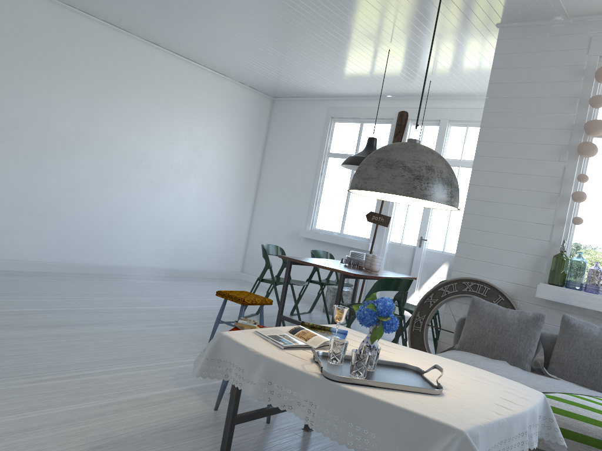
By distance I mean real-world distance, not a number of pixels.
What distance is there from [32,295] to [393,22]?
5.00 meters

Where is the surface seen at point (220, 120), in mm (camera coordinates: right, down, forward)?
(-1459, -2065, 9408)

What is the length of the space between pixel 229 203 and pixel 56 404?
272 inches

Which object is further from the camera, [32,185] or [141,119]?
[141,119]

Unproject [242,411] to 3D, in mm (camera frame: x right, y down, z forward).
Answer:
(-406, 1230, 3617)

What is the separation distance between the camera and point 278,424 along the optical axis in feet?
11.5

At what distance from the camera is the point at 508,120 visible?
16.7ft

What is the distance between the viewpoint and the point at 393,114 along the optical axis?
8.60 metres

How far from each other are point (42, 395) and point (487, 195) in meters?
4.19

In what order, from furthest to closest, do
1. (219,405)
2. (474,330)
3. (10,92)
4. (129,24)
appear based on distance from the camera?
1. (129,24)
2. (10,92)
3. (474,330)
4. (219,405)

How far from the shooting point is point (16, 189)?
693cm

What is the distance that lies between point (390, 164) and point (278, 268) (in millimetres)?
7389

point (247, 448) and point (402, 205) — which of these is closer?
point (247, 448)

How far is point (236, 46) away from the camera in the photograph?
7491 mm

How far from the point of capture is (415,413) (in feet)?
6.84

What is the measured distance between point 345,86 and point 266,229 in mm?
3184

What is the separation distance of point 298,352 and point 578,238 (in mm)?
3249

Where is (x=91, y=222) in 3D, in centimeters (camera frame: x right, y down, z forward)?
(-315, -19, 783)

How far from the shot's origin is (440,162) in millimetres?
2607

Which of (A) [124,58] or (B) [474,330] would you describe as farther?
(A) [124,58]

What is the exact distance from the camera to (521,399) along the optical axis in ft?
8.54

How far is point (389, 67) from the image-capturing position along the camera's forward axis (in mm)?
7189

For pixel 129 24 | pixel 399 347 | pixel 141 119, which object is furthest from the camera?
pixel 141 119
